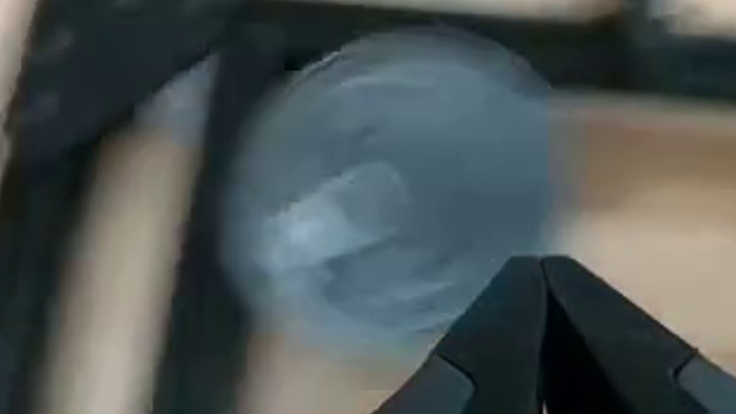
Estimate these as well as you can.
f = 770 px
How wide should I open the fingers to get around the stray tin at (x=386, y=184)? Give it in inches.
Roughly 4 inches.
